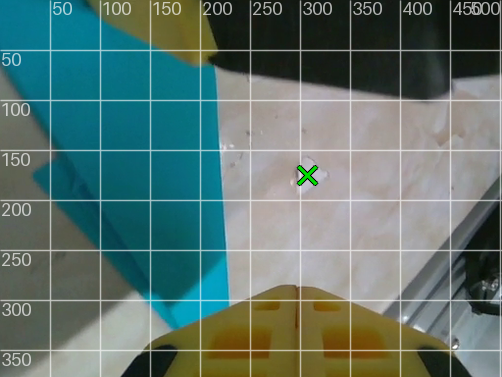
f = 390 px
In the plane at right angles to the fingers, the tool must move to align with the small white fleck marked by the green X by 0 cm right and 1 cm up.
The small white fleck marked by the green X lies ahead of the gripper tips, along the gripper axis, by 5 cm.
